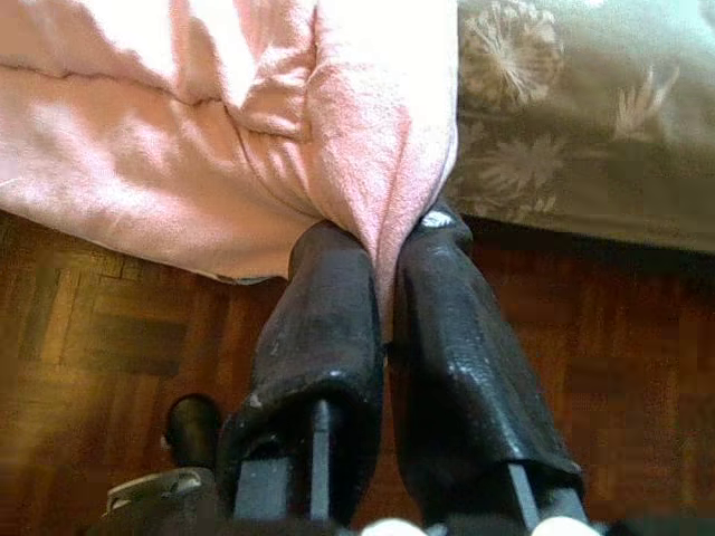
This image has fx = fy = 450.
1. Could you estimate how far pixel (361, 200) is from the camera?
1. 0.049 meters
2. 0.118 meters
3. 0.076 meters
4. 0.032 meters
3.
2. If I'm looking through this camera, how far away is pixel (228, 295)?
1. 0.667 meters
2. 0.378 meters
1.
3. Need to know if pixel (680, 367) is further from the camera than pixel (531, 114).
1. Yes
2. No
1.
4. For the log: distance between pixel (531, 114) and pixel (228, 295)?
1. 0.243 meters
2. 0.936 meters
3. 0.477 meters
3.
